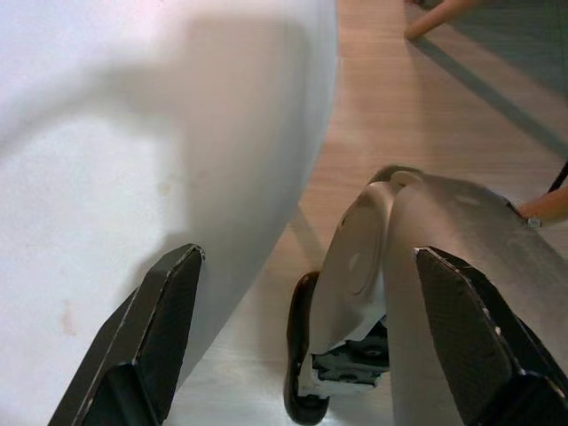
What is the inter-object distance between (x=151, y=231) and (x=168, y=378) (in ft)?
0.143

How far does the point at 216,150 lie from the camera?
0.353ft

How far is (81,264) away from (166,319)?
4.1cm

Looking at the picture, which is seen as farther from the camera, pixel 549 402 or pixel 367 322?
pixel 367 322

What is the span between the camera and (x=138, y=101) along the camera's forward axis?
0.117 m

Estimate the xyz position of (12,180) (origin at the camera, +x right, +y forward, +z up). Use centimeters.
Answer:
(-8.3, 10.9, 1.0)

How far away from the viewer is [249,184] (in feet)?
0.371

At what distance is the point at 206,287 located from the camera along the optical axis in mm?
117

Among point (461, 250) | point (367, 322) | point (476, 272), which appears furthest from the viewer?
point (367, 322)

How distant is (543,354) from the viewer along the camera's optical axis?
71mm

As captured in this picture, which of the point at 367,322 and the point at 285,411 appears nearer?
the point at 367,322

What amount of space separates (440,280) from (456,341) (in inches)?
0.67

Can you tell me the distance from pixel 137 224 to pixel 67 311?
0.099ft

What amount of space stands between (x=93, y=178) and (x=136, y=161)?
0.013m

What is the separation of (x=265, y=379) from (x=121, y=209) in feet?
1.662

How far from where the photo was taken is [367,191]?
9.97 inches

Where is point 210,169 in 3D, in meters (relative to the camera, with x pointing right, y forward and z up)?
(-0.023, 0.108, 0.013)

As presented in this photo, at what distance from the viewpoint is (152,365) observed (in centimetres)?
7.1

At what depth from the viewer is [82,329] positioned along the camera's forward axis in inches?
4.04

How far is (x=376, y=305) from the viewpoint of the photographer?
0.235 metres

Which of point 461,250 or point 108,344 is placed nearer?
point 108,344

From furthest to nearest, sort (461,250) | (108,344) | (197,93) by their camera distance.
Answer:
(461,250), (197,93), (108,344)

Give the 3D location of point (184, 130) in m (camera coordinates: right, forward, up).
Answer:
(-0.032, 0.113, 0.026)
